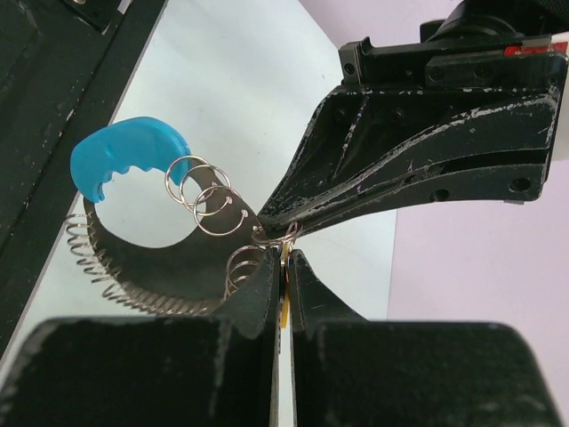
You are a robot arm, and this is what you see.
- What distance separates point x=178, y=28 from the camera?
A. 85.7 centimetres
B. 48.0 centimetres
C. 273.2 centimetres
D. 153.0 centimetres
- B.
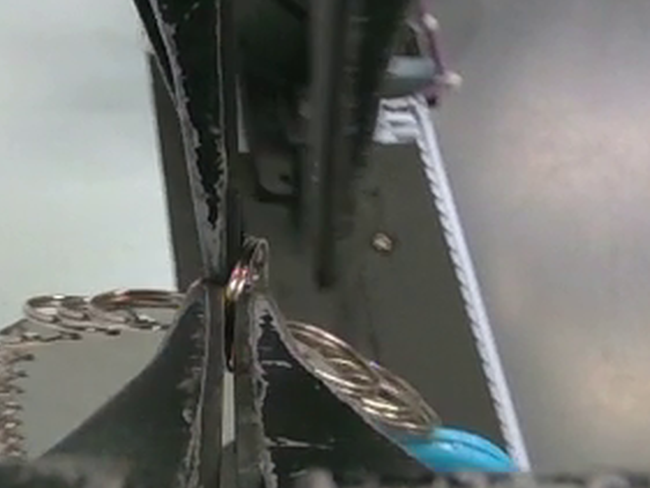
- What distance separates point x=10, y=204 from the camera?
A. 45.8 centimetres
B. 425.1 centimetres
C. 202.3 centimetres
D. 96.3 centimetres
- A.
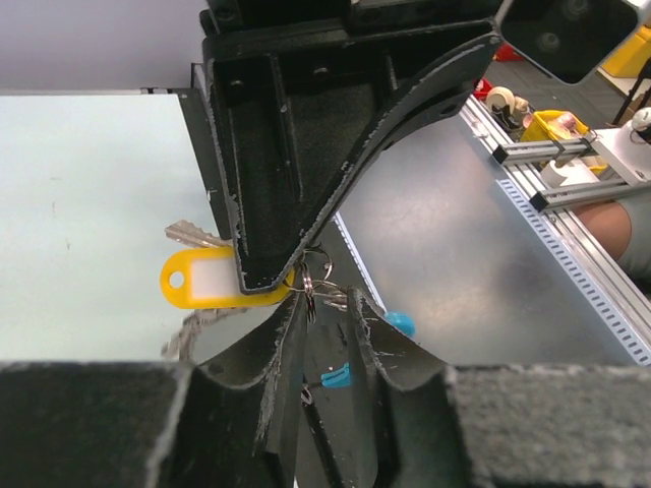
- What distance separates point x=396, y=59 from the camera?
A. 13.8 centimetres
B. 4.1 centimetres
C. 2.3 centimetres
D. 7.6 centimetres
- A.
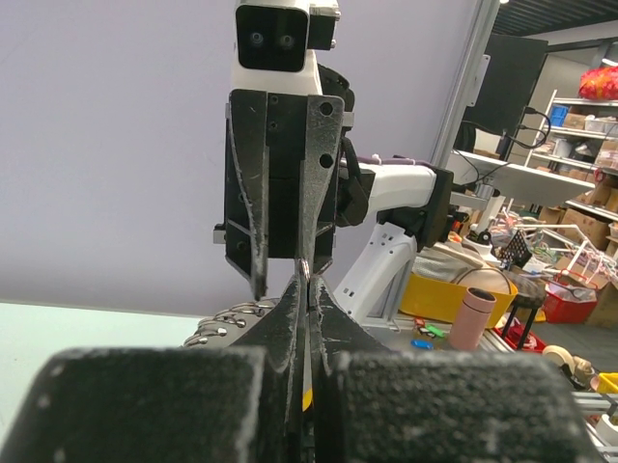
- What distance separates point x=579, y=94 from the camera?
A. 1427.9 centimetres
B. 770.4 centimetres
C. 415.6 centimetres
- C.
